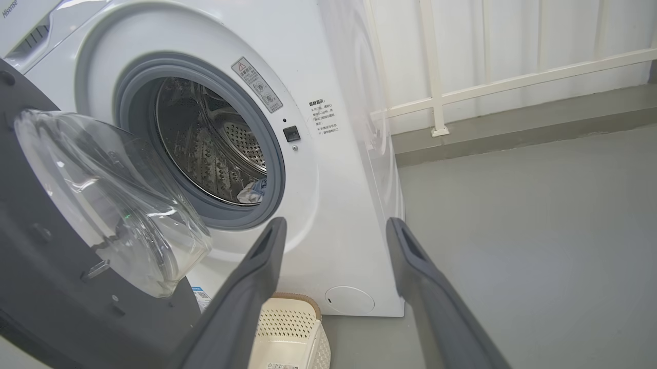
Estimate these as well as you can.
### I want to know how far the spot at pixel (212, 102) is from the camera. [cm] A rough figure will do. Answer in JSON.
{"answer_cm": 66}

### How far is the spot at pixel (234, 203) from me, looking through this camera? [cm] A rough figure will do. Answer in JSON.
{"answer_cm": 56}

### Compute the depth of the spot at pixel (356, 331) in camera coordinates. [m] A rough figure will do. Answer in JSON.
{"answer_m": 0.54}

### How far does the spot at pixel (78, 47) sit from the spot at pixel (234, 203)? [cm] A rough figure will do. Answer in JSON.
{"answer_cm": 35}

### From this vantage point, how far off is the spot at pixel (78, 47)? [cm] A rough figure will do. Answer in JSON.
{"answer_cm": 31}

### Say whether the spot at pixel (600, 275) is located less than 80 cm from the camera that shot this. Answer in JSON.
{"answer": true}

